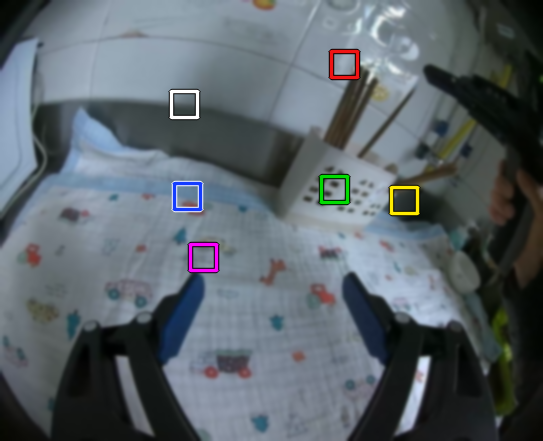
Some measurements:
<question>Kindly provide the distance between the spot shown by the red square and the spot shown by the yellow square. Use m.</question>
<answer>0.390</answer>
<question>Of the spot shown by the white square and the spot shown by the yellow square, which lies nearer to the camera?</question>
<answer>spot shown by the white square</answer>
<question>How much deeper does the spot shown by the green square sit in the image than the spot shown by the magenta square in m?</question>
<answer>0.064</answer>
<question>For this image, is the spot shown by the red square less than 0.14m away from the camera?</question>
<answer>no</answer>
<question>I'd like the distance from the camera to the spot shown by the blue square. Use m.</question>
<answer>0.287</answer>
